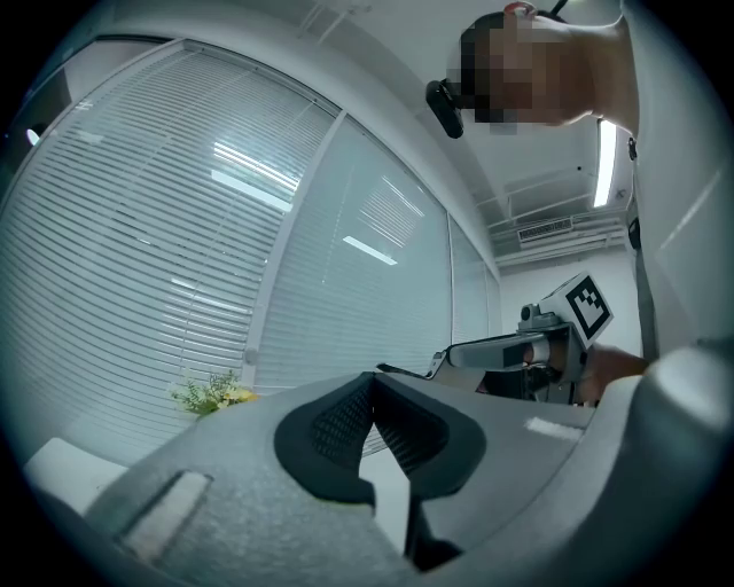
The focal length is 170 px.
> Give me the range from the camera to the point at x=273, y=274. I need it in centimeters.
43.1 centimeters.
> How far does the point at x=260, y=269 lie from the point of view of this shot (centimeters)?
41.6 centimeters.
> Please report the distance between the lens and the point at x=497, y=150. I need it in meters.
1.436 meters.
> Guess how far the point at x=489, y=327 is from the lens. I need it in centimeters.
175.8 centimeters.
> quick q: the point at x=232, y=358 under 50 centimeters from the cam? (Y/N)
Y.
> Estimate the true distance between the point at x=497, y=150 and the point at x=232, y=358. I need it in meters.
2.863 meters.
